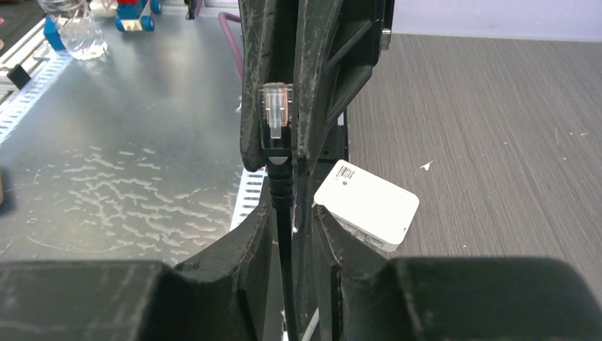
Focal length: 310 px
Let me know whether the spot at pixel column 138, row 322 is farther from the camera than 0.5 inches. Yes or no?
Yes

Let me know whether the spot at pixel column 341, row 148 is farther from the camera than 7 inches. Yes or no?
Yes

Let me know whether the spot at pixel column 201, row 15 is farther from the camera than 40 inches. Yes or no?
No

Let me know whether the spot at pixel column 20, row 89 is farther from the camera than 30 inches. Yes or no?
No

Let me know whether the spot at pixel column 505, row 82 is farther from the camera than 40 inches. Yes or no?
No

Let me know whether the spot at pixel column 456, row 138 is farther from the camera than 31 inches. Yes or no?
No

